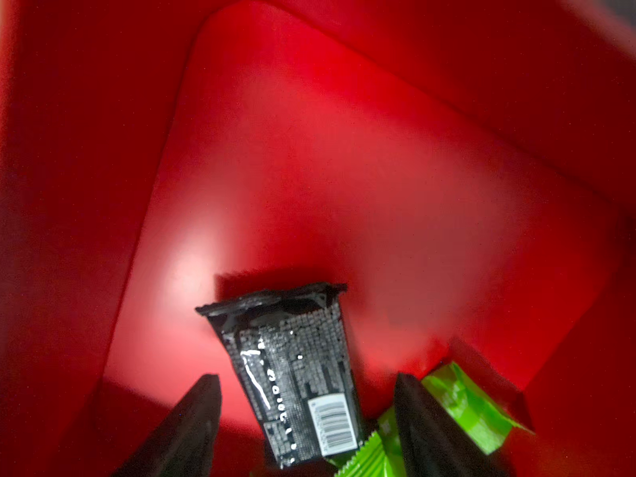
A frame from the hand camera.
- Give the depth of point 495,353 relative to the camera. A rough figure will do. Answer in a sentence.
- The depth is 128 millimetres.
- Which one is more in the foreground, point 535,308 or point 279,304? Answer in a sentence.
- Point 279,304 is in front.
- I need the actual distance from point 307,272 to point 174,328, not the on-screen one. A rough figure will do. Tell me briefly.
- Best guess: 58 millimetres.
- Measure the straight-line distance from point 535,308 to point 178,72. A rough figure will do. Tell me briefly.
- roughly 161 millimetres
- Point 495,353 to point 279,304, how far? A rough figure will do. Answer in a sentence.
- The distance is about 103 millimetres.
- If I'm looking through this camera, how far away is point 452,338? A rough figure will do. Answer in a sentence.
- The camera is 123 millimetres from point 452,338.
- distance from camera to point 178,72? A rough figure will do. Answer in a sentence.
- It's 76 millimetres away.
